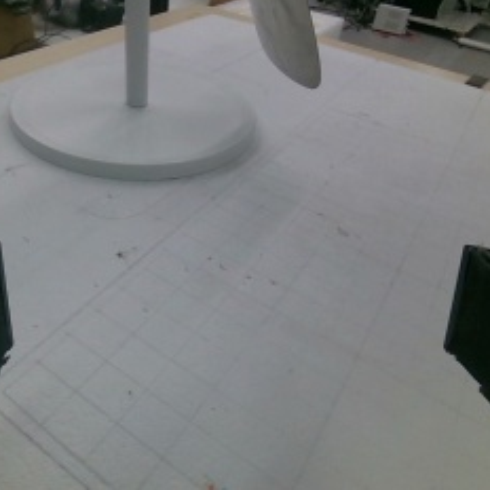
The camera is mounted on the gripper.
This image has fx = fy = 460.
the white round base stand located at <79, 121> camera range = 14.5 in
